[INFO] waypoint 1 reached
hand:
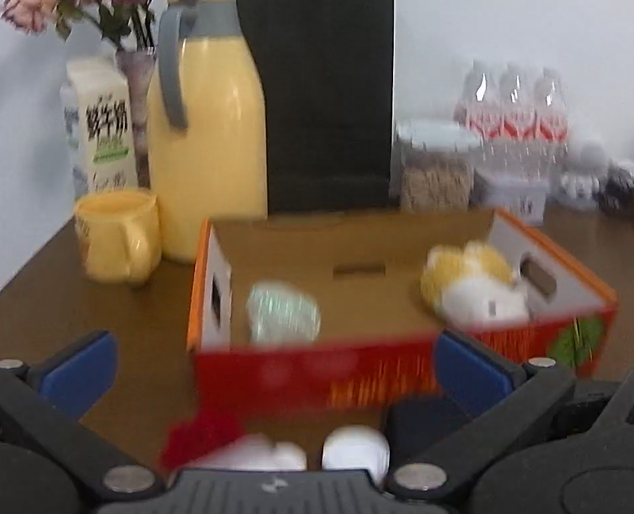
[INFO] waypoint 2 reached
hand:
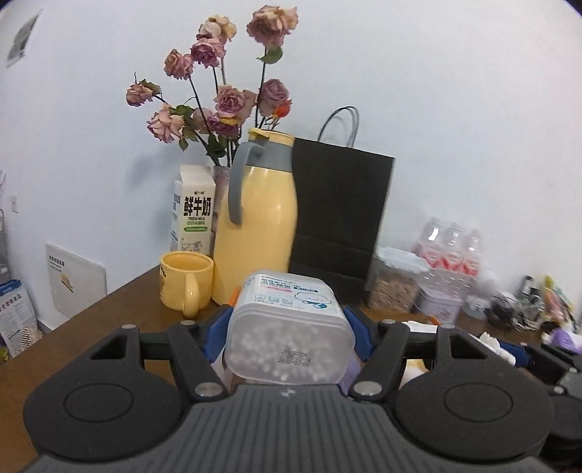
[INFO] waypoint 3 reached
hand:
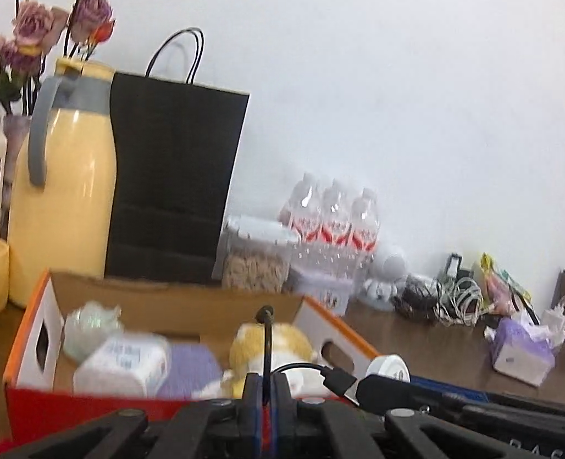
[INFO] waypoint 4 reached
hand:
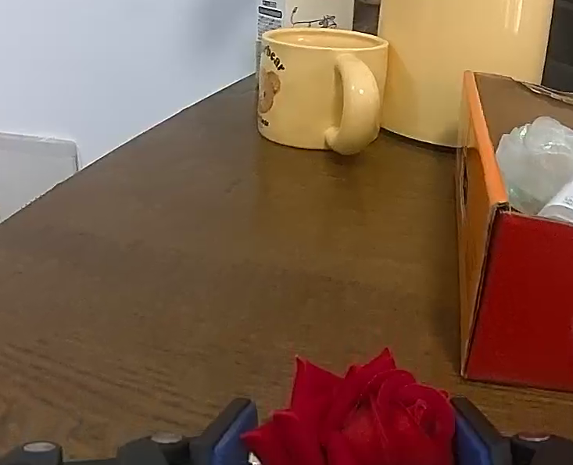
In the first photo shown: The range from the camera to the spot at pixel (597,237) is 0.65 m.
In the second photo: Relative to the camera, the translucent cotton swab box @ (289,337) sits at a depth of 0.11 m.
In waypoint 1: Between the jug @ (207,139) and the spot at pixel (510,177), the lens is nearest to the jug @ (207,139).
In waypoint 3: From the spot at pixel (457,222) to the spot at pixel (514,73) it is 0.43 m.
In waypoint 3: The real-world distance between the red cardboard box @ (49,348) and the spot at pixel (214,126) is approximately 0.40 m.
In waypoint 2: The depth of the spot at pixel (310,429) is 0.05 m.
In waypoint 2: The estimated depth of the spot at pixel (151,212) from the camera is 0.73 m.
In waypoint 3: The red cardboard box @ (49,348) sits 0.33 m from the camera.
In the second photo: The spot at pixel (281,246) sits 0.46 m from the camera.
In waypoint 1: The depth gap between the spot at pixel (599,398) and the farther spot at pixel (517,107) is 0.63 m.
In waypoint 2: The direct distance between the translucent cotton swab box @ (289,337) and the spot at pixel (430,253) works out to 0.60 m.
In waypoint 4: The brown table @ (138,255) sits 0.29 m from the camera.
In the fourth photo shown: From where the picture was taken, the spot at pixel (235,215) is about 0.33 m away.
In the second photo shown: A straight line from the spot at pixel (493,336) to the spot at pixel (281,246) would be 0.55 m long.
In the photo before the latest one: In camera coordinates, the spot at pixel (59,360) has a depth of 0.35 m.
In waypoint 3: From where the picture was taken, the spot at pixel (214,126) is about 0.60 m away.
